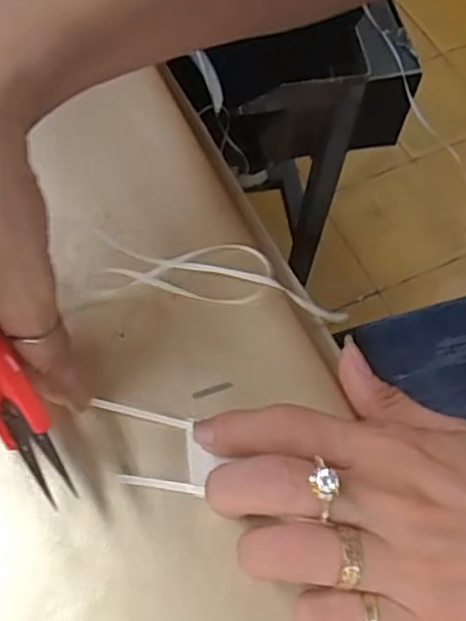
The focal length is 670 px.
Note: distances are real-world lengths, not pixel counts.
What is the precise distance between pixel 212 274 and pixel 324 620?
135mm

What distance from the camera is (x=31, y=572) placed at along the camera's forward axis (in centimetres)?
24.6

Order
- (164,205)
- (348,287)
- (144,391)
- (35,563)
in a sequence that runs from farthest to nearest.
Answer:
(348,287) > (164,205) > (144,391) > (35,563)

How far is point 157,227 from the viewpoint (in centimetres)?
30.0

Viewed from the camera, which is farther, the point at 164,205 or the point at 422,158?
the point at 422,158

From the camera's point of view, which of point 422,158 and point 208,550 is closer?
point 208,550

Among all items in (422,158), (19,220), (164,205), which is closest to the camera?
(19,220)

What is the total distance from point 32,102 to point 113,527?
0.158m

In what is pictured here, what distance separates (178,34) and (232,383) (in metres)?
0.138

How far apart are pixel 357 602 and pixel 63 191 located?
0.204 m

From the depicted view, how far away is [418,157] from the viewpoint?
121.9 centimetres

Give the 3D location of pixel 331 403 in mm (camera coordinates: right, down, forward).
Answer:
(38, 36, 274)

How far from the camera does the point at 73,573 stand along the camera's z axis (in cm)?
24.7

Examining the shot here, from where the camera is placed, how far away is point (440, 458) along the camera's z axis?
9.33 inches

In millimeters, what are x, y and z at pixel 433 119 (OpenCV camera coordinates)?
(377, -360, 1257)

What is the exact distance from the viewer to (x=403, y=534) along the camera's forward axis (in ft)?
0.727

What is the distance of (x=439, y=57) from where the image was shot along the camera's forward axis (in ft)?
4.247

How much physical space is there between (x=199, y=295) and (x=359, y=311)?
31.37 inches

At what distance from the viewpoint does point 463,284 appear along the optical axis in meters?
1.127

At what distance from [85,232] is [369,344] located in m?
0.223

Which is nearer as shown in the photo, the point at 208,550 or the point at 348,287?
the point at 208,550

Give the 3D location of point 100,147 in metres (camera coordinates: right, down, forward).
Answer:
(-0.064, -0.079, 0.313)

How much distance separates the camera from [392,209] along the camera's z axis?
1173 millimetres
